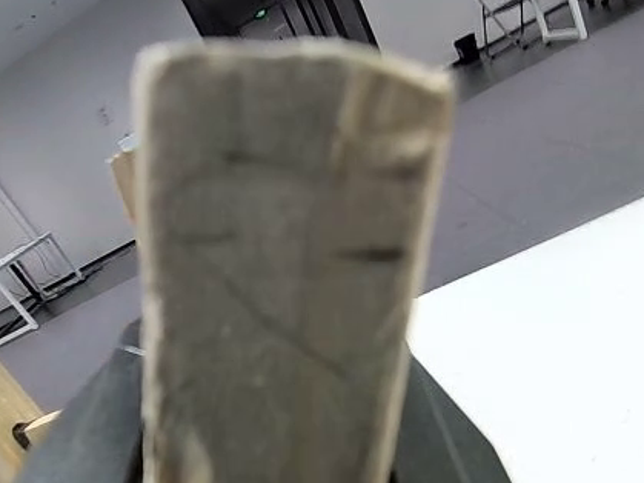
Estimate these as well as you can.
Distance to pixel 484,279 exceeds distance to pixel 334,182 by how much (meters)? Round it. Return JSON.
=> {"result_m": 0.37}
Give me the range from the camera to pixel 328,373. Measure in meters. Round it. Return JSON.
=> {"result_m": 0.05}
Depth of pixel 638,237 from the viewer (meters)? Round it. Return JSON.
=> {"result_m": 0.38}
